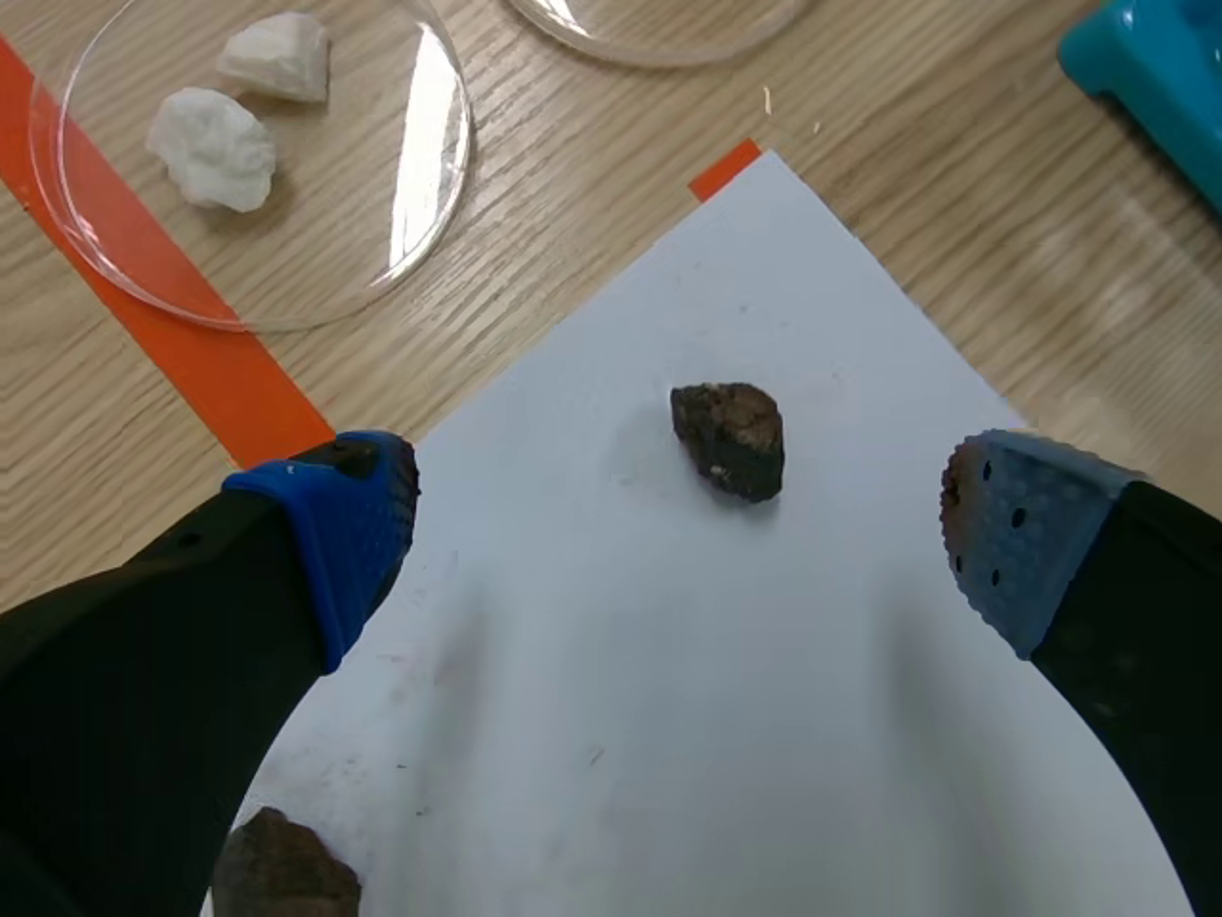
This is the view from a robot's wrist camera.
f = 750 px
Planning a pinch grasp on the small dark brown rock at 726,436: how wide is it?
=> 0.021 m
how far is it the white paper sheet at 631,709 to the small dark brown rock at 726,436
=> 0.061 m
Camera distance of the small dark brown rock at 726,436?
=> 0.145 m
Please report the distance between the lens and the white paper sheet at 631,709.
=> 0.157 m
